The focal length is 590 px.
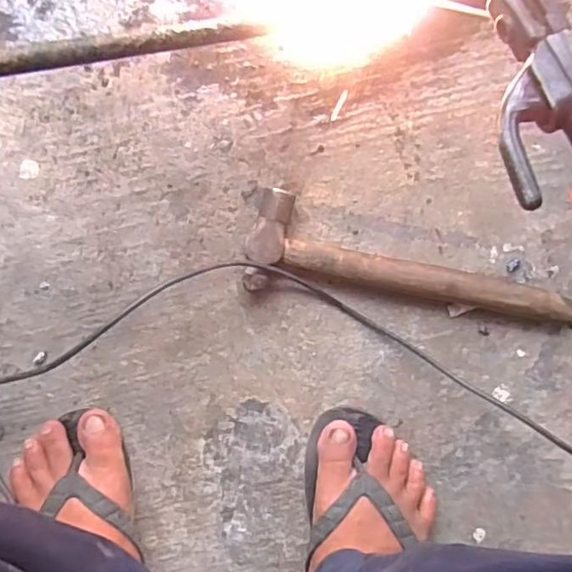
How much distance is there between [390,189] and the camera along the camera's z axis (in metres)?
0.512

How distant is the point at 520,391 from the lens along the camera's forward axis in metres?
0.532

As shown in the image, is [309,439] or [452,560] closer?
[452,560]

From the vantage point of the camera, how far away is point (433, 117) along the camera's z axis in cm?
50.4

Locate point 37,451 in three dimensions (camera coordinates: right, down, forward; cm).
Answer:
(-20.4, 13.5, 50.1)

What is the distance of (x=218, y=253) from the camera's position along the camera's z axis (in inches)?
20.27

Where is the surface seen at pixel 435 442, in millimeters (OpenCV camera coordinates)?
(136, 141, 536)

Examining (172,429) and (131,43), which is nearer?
(131,43)

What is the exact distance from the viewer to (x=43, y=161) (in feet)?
1.645

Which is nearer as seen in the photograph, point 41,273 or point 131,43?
point 131,43

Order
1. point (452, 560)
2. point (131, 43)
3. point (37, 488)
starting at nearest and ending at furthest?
point (452, 560) → point (131, 43) → point (37, 488)

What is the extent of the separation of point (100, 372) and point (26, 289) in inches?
3.71

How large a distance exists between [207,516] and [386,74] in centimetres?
41.9

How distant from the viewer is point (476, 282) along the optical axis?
0.498m

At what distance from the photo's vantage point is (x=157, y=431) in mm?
528

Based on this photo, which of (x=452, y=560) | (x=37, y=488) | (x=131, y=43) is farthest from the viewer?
(x=37, y=488)

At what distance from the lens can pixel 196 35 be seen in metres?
0.392

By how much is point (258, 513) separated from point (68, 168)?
343 millimetres

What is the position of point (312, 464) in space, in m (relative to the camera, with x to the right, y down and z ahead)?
(0.023, 0.157, 0.528)

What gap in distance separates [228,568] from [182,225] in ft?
1.005

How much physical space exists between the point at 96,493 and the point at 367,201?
0.329 m

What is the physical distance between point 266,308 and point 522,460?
0.273m

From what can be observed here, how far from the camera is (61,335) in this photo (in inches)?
20.30
